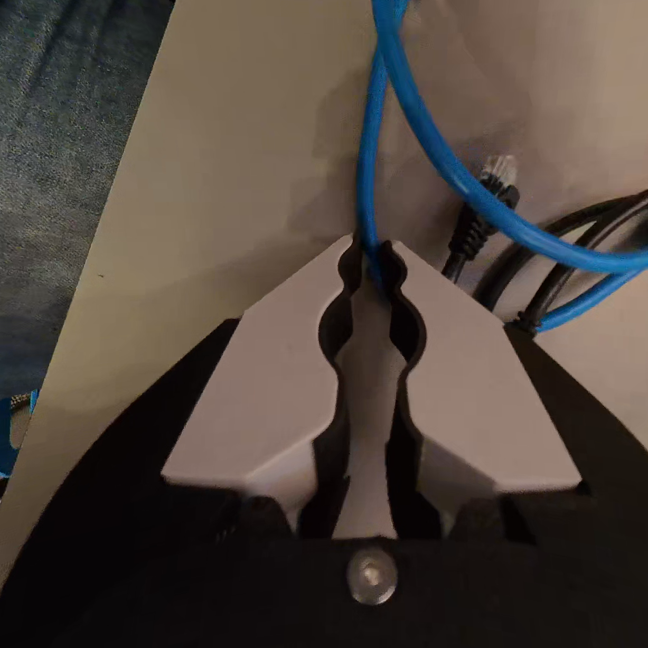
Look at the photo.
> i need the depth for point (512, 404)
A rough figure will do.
Point (512, 404) sits about 7 cm away.
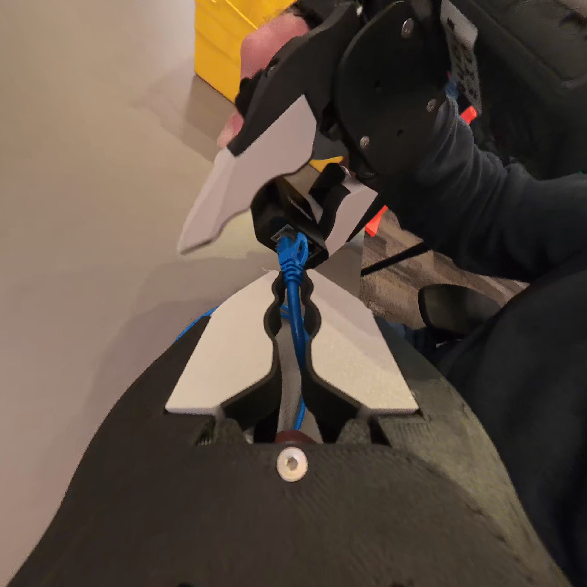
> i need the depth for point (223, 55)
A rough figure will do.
Point (223, 55) sits about 32 cm away.
